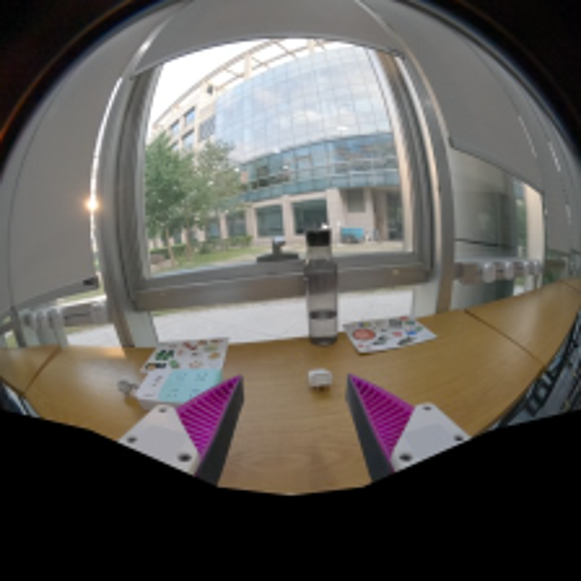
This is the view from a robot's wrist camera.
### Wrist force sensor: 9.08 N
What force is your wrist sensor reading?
9.08 N

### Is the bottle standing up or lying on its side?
Standing upright.

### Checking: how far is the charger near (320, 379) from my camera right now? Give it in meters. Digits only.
0.346

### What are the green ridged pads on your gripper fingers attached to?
The pads are magenta, not green; they're on white and dark finger parts.

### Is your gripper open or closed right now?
It's open.

